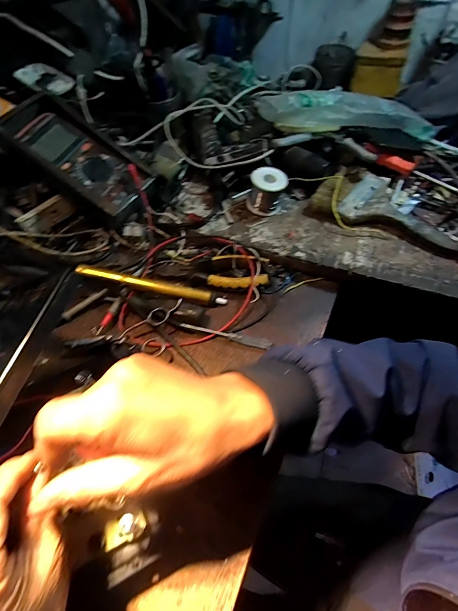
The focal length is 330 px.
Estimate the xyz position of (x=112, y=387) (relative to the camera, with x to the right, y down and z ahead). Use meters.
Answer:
(-0.067, 0.047, 0.188)

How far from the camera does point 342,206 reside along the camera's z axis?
0.489 metres

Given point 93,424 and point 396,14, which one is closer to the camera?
point 93,424

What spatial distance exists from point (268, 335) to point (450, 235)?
304 millimetres

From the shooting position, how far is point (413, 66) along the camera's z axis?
2.440 feet

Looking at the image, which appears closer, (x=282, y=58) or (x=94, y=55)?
(x=94, y=55)

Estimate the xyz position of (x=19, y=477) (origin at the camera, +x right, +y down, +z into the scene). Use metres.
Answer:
(-0.126, 0.104, 0.196)

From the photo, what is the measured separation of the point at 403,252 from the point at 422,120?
0.941 feet

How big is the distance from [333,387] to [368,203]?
0.351 m

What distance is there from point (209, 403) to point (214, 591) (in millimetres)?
176

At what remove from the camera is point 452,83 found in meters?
0.586

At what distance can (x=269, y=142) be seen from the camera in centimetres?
50.5

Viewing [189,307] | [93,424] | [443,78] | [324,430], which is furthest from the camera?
[443,78]

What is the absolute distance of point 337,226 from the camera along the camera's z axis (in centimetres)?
48.4

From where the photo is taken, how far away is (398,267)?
0.436 meters

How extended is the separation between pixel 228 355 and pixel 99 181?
0.330 metres

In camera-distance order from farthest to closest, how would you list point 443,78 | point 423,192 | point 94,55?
point 94,55, point 443,78, point 423,192

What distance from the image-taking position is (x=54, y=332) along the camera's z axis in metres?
0.419

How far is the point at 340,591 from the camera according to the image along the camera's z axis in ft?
1.587

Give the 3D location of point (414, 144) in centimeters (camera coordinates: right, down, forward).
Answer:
(33.1, -28.7, 57.8)

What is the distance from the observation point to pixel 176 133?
0.684m

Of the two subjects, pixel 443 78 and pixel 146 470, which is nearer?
pixel 146 470

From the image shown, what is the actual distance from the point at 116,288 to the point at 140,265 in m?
0.051
